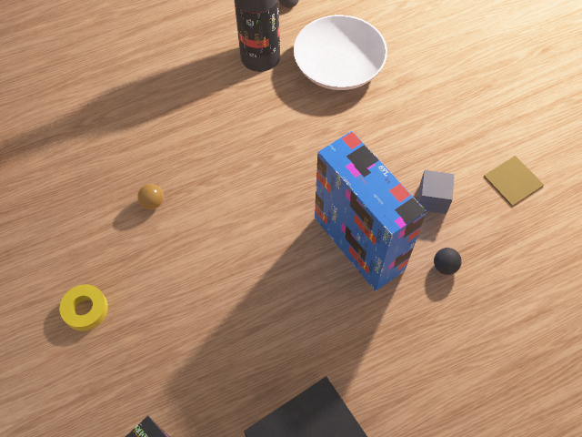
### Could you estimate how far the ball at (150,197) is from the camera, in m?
approximately 1.07 meters

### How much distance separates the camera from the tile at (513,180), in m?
approximately 1.12 meters

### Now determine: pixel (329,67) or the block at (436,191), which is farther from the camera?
pixel (329,67)

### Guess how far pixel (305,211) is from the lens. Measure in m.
approximately 1.10 meters

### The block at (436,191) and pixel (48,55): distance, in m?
approximately 0.78 meters

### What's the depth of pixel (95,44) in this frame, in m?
approximately 1.28 meters

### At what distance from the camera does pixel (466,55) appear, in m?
approximately 1.25 meters

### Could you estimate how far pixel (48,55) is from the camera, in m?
approximately 1.26 meters

